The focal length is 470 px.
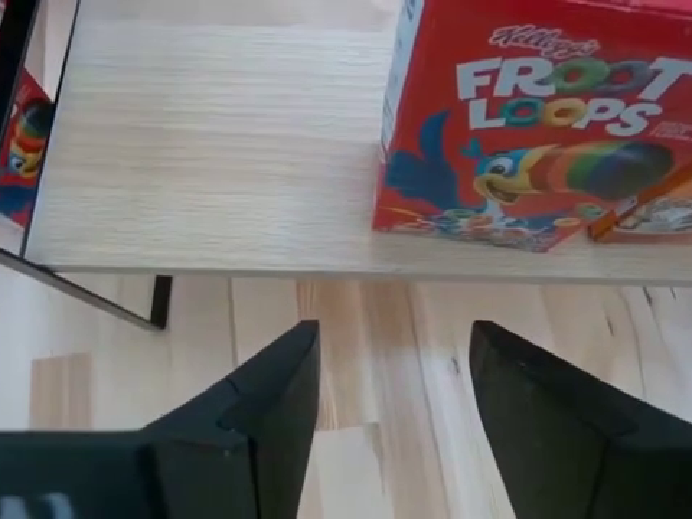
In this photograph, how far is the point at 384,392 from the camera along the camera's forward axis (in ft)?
1.03

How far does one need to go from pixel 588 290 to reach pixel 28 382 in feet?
1.29

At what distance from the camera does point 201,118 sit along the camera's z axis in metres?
0.20

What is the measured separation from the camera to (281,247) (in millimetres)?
180

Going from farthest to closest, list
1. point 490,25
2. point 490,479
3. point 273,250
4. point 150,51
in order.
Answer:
1. point 490,479
2. point 150,51
3. point 273,250
4. point 490,25

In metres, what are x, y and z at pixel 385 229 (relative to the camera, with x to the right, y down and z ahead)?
(0.015, -0.011, 0.181)

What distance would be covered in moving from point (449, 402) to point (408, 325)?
59 mm

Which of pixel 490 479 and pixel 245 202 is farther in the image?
pixel 490 479

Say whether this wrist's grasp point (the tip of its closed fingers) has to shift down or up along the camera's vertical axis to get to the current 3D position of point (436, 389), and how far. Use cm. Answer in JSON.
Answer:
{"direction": "down", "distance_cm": 6.9}

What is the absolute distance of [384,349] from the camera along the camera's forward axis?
12.69 inches

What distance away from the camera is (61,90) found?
0.656 feet

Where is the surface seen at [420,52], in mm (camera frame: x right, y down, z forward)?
(14, -40, 90)

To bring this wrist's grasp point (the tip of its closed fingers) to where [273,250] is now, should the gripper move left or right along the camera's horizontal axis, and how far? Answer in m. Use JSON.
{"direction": "left", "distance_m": 0.040}

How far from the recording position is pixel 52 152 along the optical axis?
0.623 ft

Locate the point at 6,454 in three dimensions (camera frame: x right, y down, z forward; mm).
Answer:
(-25, 14, 34)

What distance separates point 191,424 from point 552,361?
0.06m

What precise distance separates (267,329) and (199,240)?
0.503 ft

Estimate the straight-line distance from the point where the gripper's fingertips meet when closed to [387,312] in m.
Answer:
0.22

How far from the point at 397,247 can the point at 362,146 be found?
1.81 inches

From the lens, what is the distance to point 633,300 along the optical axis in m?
0.34

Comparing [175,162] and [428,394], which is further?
[428,394]

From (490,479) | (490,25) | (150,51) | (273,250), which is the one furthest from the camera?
(490,479)

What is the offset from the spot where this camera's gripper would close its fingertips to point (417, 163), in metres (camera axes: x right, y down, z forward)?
(0.008, -0.046, 0.021)

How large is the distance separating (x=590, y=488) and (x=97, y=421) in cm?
31.4

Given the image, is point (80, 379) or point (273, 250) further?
point (80, 379)

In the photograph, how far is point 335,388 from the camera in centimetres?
31.2

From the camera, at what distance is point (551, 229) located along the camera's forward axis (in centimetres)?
16.4
